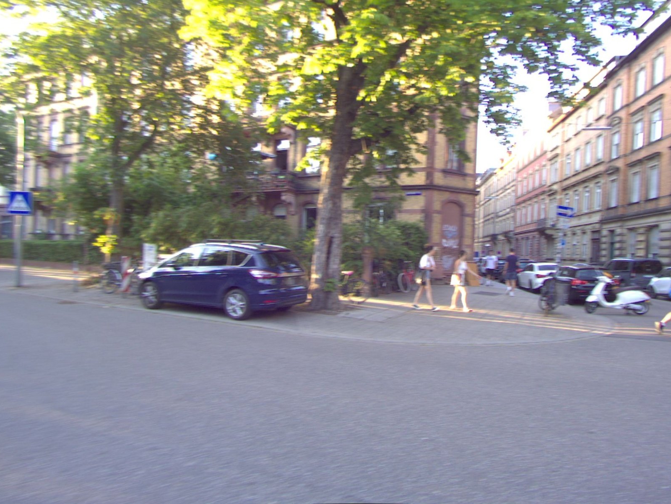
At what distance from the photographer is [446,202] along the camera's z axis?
2016 cm

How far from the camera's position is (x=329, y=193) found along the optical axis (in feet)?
34.8

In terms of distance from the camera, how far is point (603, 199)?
100ft

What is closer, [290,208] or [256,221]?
[256,221]

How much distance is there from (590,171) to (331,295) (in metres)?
31.5

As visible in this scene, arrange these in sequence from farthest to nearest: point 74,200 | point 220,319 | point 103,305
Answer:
point 74,200 → point 103,305 → point 220,319

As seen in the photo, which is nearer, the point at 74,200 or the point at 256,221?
the point at 256,221

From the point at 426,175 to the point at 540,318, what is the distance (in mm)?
10769

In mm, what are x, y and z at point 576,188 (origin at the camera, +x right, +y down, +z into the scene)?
(21863, -5516, 36029)

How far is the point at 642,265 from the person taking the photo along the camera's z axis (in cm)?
2032

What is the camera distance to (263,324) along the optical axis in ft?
28.4

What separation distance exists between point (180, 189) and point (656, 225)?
28.1 meters

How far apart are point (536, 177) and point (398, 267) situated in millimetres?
39505

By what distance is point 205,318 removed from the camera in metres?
9.10

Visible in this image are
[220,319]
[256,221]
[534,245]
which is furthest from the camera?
[534,245]

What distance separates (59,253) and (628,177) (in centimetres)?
3524

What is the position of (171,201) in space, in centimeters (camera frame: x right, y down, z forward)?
(-770, -228, 2005)

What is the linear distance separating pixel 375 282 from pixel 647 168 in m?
22.8

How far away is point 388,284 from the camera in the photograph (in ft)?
48.2

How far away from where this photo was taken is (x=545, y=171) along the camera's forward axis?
4412 centimetres

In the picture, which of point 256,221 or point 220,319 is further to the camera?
point 256,221

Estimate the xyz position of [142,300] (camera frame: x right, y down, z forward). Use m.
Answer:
(-4.82, 1.17, 10.69)

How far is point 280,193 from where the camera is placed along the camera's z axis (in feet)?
75.2
